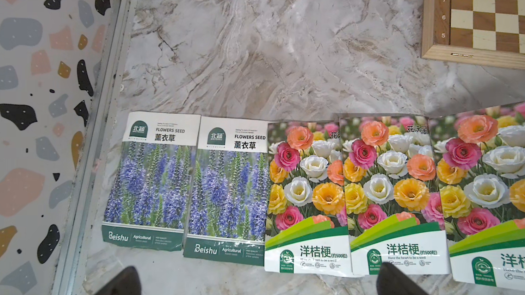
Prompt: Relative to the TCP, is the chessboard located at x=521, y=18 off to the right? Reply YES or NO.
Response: YES

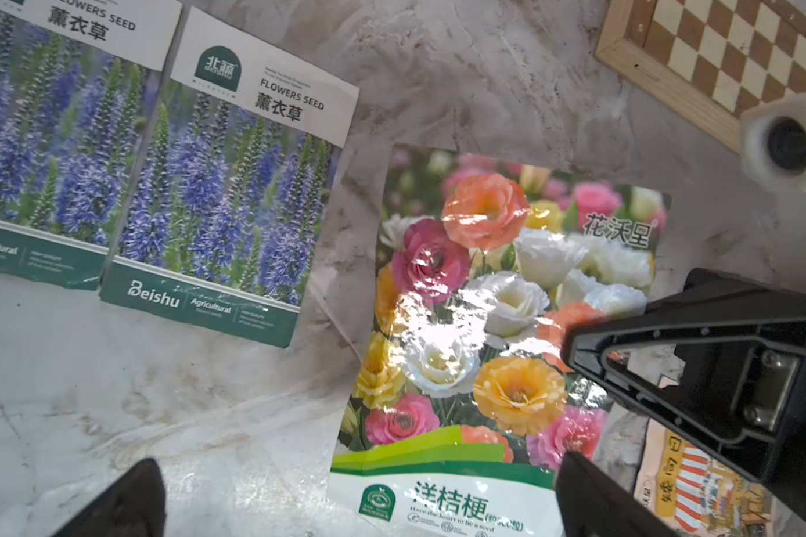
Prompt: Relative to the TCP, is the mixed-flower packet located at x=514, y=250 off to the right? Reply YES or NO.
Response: YES

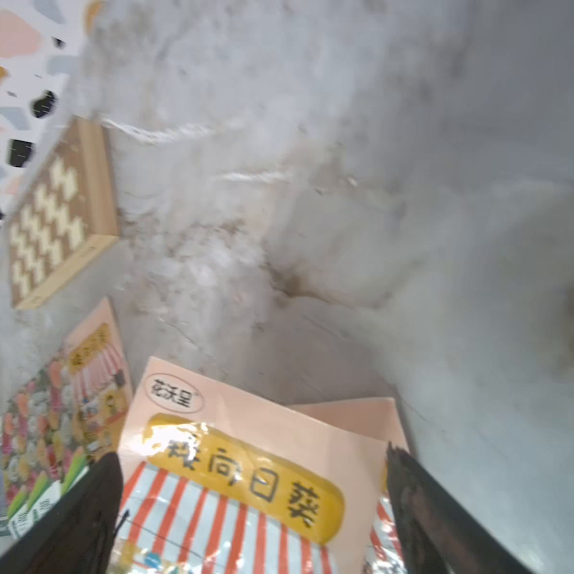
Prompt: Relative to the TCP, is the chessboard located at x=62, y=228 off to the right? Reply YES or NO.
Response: NO

